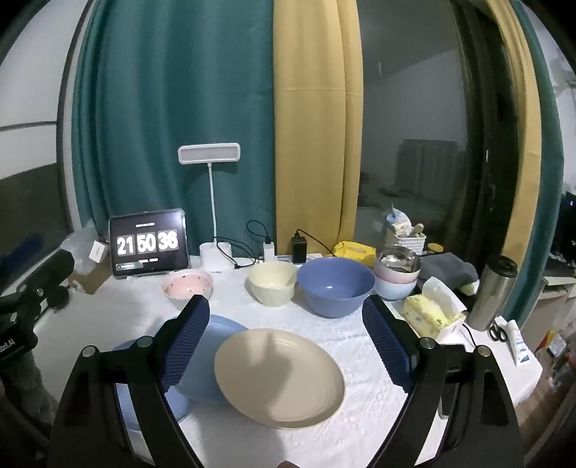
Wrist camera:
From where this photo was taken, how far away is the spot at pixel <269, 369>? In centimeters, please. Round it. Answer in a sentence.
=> The range from the camera to the spot at pixel <269, 369> is 32 centimeters.
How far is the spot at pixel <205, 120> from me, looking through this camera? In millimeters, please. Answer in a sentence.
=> From where the picture was taken, the spot at pixel <205, 120> is about 511 millimeters away.
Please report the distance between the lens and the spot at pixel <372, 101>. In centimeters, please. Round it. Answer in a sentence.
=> From the lens, the spot at pixel <372, 101> is about 77 centimeters away.
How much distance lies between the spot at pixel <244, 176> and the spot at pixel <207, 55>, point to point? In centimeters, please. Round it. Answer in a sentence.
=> The 3D distance between the spot at pixel <244, 176> and the spot at pixel <207, 55> comes to 38 centimeters.
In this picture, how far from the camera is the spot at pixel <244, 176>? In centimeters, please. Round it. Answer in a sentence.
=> The distance from the camera to the spot at pixel <244, 176> is 59 centimeters.
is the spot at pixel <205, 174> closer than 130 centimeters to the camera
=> Yes
